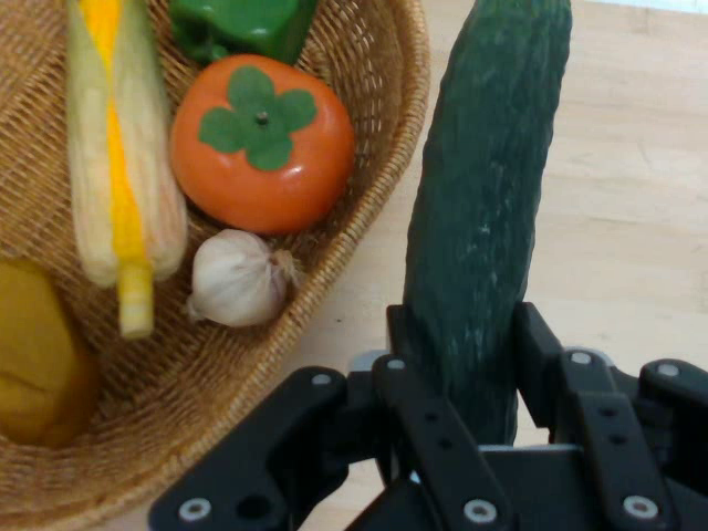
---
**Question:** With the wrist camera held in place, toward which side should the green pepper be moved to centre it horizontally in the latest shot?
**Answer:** right

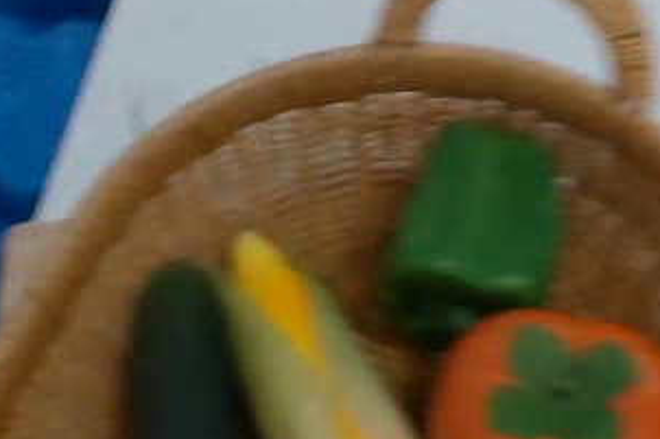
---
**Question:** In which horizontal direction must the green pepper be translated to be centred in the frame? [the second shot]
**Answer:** left

